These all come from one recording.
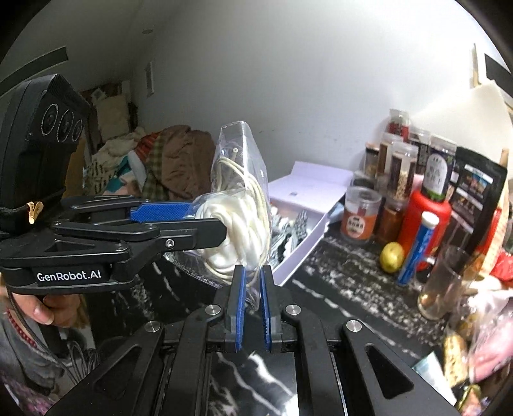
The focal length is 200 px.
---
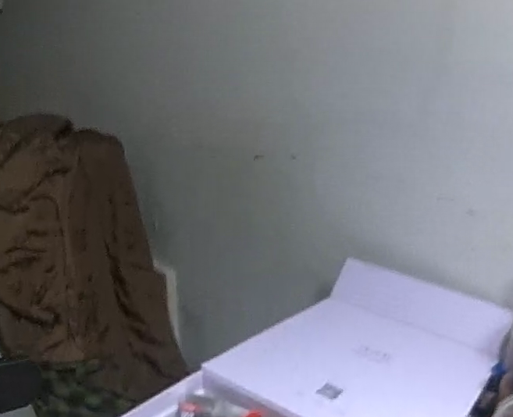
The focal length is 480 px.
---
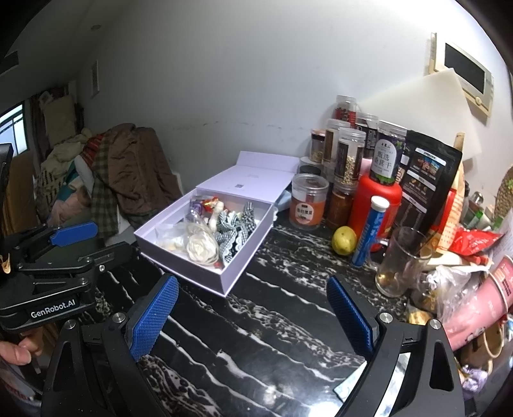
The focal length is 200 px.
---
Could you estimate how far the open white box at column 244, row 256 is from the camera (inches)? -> 13.6 in
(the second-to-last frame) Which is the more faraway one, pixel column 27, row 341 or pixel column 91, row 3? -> pixel column 91, row 3
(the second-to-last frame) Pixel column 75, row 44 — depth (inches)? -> 45.7 in
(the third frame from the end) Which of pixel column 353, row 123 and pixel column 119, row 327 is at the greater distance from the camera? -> pixel column 353, row 123
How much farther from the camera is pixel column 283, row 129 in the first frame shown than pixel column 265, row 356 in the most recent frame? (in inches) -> 19.0 in
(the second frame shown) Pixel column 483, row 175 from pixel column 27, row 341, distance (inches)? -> 29.0 in
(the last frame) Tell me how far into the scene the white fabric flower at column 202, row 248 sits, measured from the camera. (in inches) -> 14.1 in
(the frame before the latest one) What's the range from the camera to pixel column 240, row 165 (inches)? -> 30.5 in
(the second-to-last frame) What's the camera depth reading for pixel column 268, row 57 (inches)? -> 27.3 in
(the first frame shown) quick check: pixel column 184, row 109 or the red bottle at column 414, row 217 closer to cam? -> the red bottle at column 414, row 217
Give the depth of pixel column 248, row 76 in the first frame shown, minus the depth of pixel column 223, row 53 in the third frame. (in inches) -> 6.5 in
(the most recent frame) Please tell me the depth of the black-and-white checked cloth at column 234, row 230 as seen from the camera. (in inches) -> 14.1 in
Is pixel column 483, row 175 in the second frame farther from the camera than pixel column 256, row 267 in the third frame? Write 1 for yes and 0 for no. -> 1
